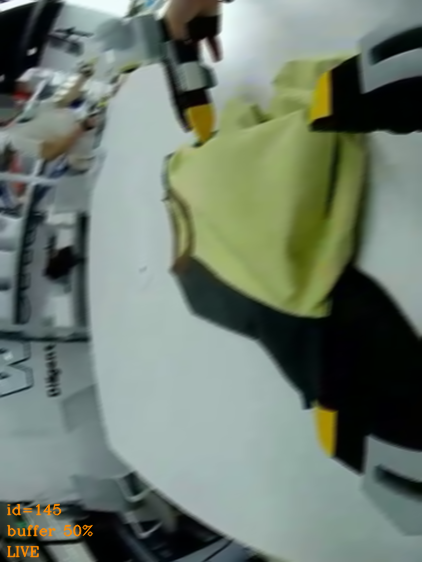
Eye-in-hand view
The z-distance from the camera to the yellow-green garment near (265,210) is 0.160 meters.
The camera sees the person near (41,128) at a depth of 0.994 meters.
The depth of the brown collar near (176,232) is 0.332 meters.
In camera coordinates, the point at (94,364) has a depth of 0.789 meters.
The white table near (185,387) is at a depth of 0.306 meters.
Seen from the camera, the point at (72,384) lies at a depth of 1.981 meters.
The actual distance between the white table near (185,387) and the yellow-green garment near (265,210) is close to 0.253 meters.
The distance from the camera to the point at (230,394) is 0.241 meters.
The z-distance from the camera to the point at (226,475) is 0.233 meters.
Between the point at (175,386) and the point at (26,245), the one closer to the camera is the point at (175,386).
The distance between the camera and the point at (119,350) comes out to 0.540 meters.
